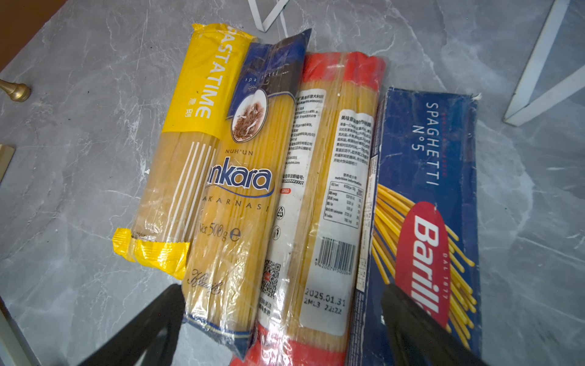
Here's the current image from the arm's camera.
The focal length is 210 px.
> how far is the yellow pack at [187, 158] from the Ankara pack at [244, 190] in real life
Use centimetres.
6.9
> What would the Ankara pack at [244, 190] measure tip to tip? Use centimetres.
25.8
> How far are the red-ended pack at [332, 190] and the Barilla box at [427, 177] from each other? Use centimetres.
6.8
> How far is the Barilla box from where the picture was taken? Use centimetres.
14.8
